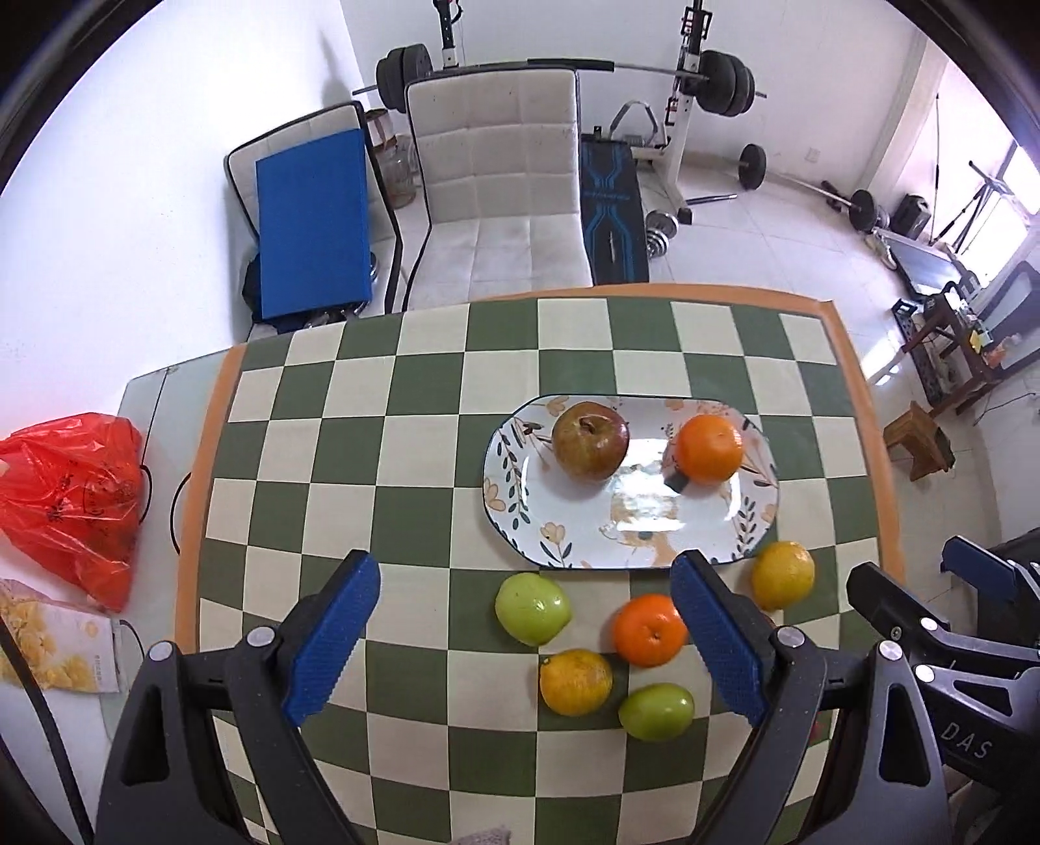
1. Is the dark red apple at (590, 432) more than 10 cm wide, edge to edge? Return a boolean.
false
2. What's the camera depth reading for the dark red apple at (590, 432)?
31.3 cm
